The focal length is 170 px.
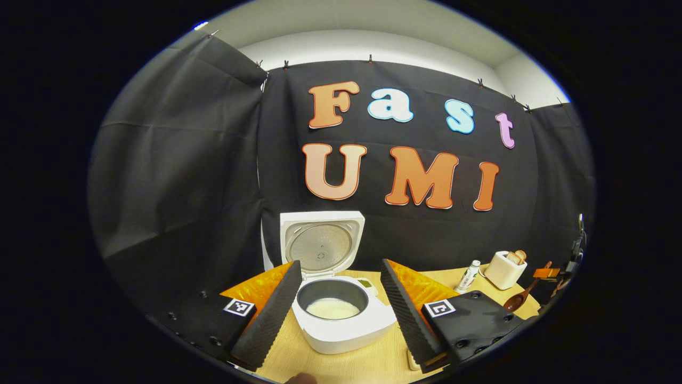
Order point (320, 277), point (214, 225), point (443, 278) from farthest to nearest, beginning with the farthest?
point (443, 278)
point (214, 225)
point (320, 277)

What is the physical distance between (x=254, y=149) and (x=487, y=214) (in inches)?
53.60

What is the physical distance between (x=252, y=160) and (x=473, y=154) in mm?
1174

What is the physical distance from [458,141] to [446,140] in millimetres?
73

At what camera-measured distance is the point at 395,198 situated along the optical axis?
77.1cm

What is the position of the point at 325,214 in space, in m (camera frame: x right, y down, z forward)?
(-0.042, 0.060, 0.415)

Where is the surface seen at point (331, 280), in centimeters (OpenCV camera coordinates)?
(-3.3, 30.5, 46.2)

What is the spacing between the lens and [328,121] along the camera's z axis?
0.78m

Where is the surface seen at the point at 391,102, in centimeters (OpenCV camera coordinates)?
(24.8, -52.3, 72.3)

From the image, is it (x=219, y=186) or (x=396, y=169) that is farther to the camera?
(x=396, y=169)

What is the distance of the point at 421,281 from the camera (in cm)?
9.7

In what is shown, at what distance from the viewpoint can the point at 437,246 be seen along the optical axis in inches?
30.00

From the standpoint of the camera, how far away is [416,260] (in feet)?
2.59

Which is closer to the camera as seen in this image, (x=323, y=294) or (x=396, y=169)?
(x=323, y=294)

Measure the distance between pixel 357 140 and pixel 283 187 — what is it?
1.539 feet

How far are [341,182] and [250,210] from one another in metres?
0.51

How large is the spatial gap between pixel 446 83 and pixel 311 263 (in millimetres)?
1195

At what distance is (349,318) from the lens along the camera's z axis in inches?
12.12

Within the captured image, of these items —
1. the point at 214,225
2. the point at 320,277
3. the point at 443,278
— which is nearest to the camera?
the point at 320,277

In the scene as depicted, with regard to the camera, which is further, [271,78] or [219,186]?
[271,78]

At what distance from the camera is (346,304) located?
1.494ft

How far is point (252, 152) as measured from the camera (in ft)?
2.61

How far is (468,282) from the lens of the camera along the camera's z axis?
436 mm
